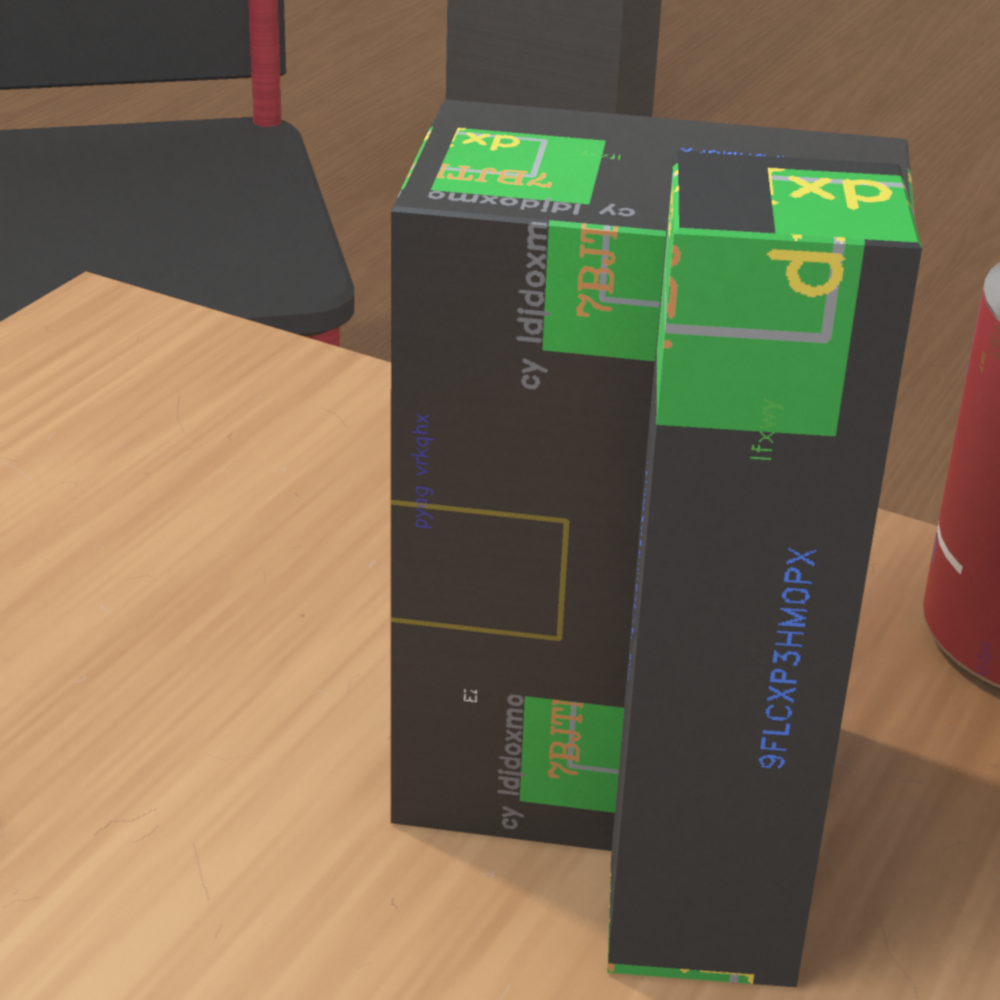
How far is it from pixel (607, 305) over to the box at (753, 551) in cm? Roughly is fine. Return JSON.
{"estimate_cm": 6}
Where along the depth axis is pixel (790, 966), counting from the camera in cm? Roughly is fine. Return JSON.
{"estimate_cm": 42}
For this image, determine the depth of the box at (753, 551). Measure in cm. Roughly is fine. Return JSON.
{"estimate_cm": 36}
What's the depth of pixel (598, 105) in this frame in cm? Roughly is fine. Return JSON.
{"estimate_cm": 280}
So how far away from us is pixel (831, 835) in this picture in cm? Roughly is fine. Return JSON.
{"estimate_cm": 47}
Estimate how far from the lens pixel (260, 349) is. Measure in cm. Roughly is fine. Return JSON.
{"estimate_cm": 67}
